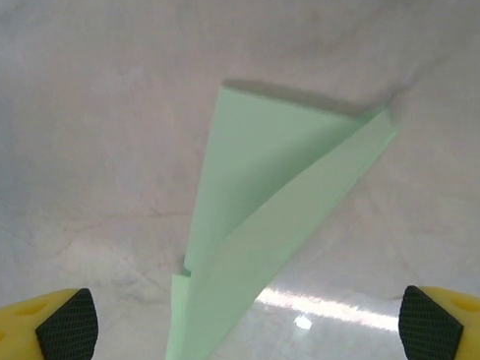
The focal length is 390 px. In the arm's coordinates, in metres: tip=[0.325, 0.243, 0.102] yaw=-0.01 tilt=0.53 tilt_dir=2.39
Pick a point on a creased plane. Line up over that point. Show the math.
Creased plane: at (266, 210)
Going straight down, the gripper lands at: (325, 218)
Offset right in the image ~ -0.029 m
Offset up in the image ~ 0.002 m
Image right, in the arm's axes = (cos(yaw), sin(yaw)) = (cos(-0.01), sin(-0.01)) = (1.000, -0.010)
Image up, in the arm's axes = (-sin(yaw), cos(yaw)) = (0.010, 1.000)
Move = offset right * image right + offset up * image up = -0.029 * (1.000, -0.010) + 0.002 * (0.010, 1.000) = (-0.029, 0.002) m
Goal = tip + move = (0.325, 0.243) + (-0.029, 0.002) = (0.296, 0.245) m
Length of the move = sqrt((-0.029)**2 + 0.002**2) = 0.029 m
Lined up before moving (within 0.02 m)? 0.029 >= 0.02, so no
